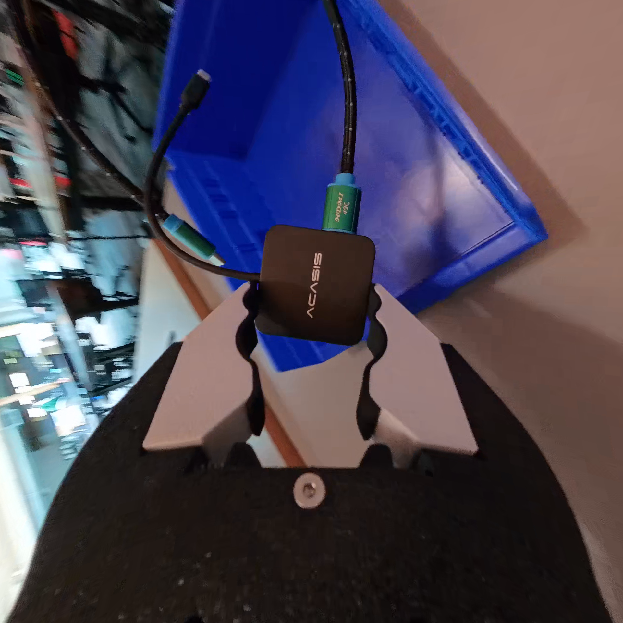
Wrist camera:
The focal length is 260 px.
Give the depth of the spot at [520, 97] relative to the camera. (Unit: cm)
Close to 16.7 cm.
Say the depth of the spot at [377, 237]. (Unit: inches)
Somewhere near 10.0 in.
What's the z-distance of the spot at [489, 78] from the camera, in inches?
It's roughly 6.8 in from the lens.
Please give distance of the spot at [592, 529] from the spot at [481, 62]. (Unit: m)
Straight line: 0.349 m.
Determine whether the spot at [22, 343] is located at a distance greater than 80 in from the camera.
Yes
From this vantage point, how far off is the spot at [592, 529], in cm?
I'd estimate 19.9 cm.
